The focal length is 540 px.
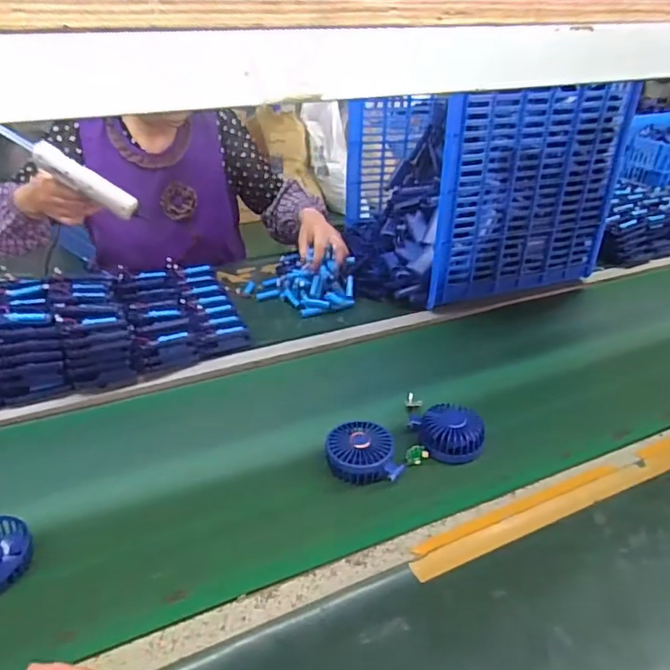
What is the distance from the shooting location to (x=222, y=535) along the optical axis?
2.110 feet

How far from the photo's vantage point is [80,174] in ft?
2.79

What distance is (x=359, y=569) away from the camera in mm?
577

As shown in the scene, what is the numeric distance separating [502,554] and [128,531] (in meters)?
0.42

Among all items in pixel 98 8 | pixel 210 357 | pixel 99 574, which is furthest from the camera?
pixel 210 357

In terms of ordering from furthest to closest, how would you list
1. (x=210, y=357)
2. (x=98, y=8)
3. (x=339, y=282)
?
(x=339, y=282)
(x=210, y=357)
(x=98, y=8)

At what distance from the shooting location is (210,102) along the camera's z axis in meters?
0.34

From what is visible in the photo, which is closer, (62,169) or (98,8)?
(98,8)

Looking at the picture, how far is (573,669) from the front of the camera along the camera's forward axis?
502mm

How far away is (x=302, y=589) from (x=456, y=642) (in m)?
0.16

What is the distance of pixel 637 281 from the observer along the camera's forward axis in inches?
42.76

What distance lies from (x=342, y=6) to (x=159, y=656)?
555 millimetres

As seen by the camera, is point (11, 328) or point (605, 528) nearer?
point (605, 528)

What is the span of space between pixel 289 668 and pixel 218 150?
974 millimetres

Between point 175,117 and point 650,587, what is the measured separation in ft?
3.43

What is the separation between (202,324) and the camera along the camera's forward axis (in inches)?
36.66

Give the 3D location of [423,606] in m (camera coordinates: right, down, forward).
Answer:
(0.090, 0.275, 0.548)

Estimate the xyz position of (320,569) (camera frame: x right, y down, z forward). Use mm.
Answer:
(-15, 251, 580)

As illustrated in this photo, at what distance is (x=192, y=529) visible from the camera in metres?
0.63

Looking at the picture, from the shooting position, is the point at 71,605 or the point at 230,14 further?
the point at 71,605

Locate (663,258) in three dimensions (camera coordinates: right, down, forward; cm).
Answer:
(70.9, -16.5, 116.8)

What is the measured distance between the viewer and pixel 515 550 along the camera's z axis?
0.60 metres

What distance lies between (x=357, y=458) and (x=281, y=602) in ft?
0.65
